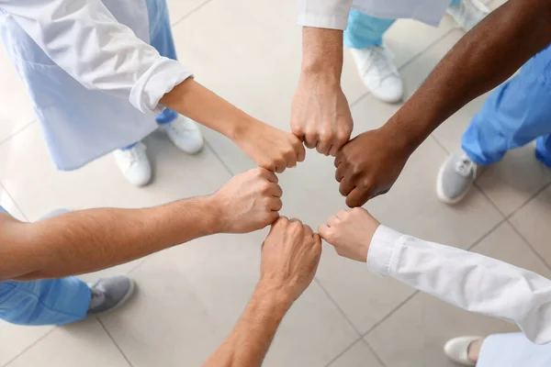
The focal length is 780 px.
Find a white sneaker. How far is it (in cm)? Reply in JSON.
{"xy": [379, 73], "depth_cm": 293.4}
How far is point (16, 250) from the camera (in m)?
1.94
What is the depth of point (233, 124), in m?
2.24
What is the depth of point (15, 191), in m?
2.90
